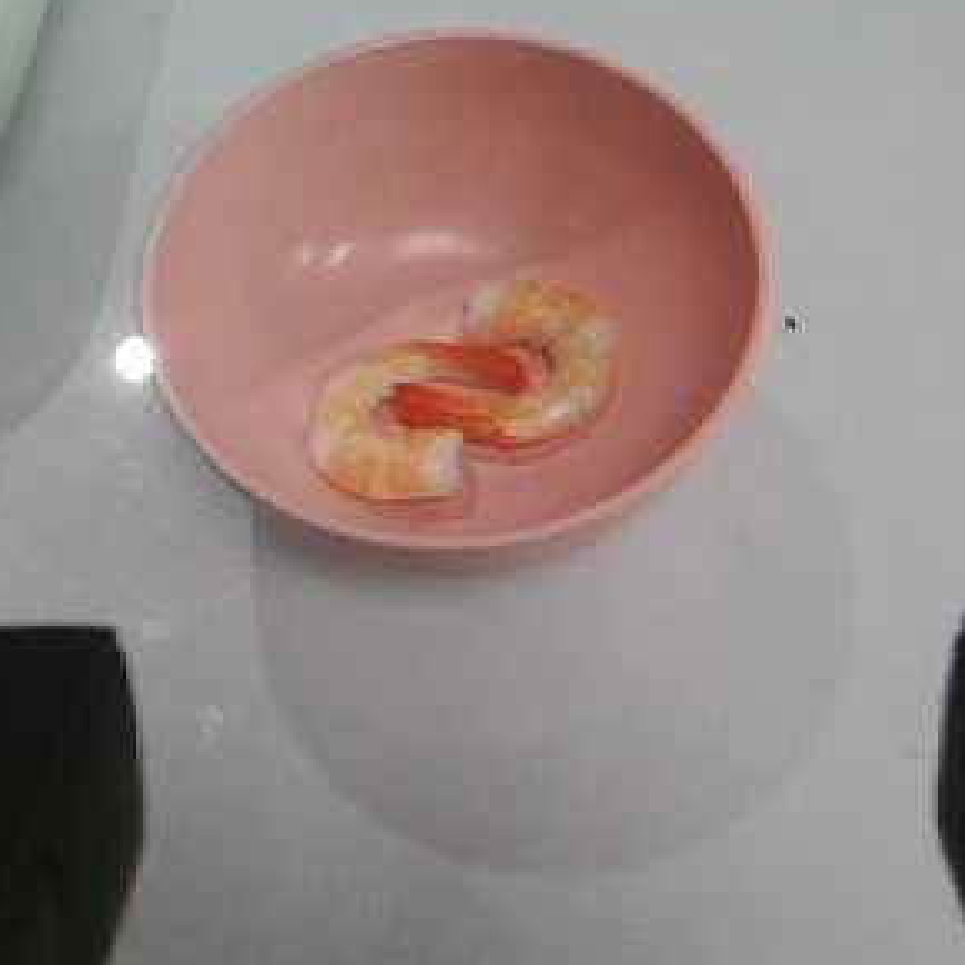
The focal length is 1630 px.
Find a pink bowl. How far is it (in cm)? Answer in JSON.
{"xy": [407, 168], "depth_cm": 40.4}
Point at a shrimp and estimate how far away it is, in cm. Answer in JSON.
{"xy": [520, 314], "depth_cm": 40.1}
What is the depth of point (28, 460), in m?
0.398
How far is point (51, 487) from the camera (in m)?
0.394
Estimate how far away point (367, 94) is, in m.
0.393
